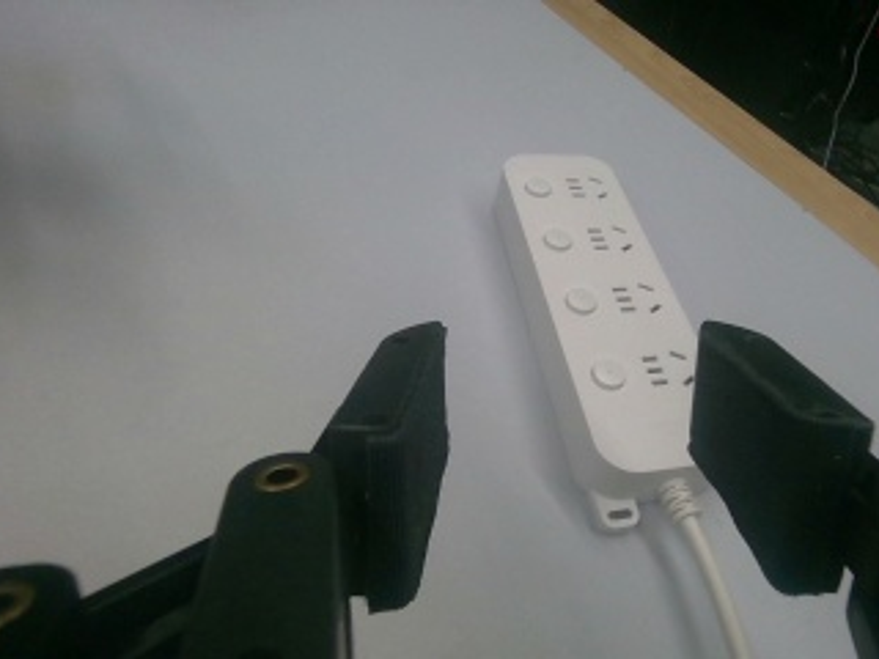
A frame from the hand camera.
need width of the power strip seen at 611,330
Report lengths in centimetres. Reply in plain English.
The power strip seen at 611,330 is approximately 7.2cm in width.
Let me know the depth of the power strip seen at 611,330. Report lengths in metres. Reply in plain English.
The distance from the camera to the power strip seen at 611,330 is 0.271m.
